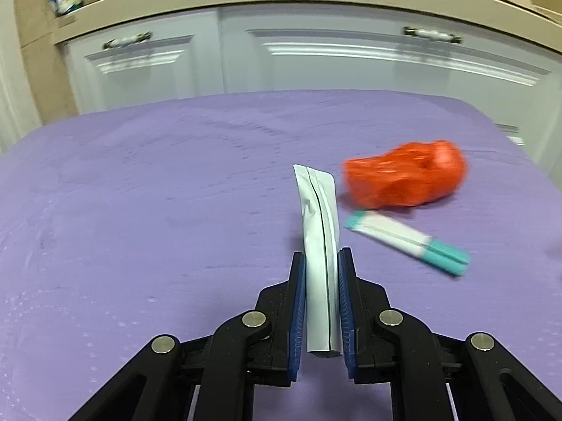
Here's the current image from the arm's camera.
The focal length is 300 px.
What's the camera's distance to the knotted orange plastic bag?
Answer: about 7.6 inches
Does a 2.8 inches opening suffice to grasp the knotted orange plastic bag across its width? Yes or no?
Answer: yes
Which has more distance from the camera: the white sachet or the purple cloth?
Answer: the purple cloth
